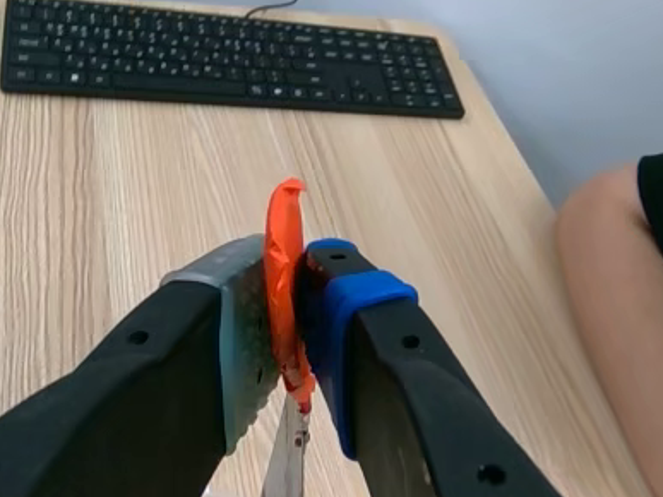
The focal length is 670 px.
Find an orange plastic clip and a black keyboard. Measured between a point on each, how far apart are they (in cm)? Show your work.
Orange plastic clip: at (283, 252), depth: about 11.7 cm
Black keyboard: at (65, 47), depth: about 55.7 cm
Difference across the image: about 28.8 cm
Depth difference = 55.7 - 11.7 = 44.0 cm
Distance = sqrt(difference across the image^2 + depth difference^2) = sqrt(28.8^2 + 44.0^2) = 52.6 cm
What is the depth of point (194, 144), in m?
0.55
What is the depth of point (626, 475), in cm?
46.4
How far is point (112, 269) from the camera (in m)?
0.45
